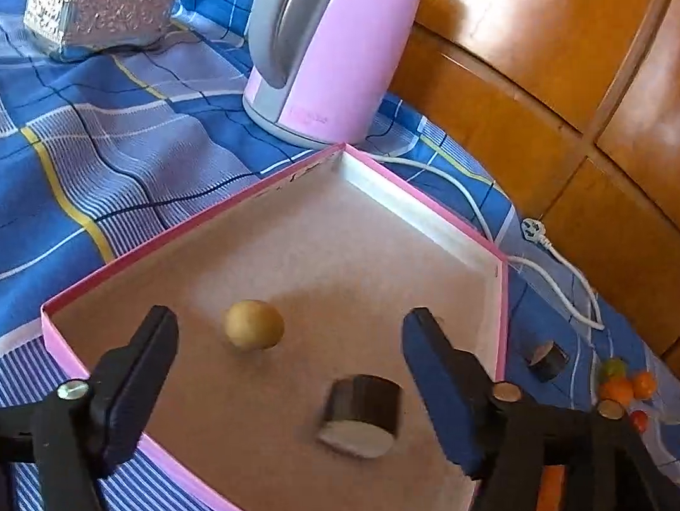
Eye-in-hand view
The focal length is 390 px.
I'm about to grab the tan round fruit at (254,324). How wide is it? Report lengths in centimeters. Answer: about 2.7 cm
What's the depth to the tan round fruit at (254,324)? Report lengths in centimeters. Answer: about 16.5 cm
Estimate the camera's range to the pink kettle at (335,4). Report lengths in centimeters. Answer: about 30.4 cm
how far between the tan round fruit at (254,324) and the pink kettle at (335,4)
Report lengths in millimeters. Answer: about 273 mm
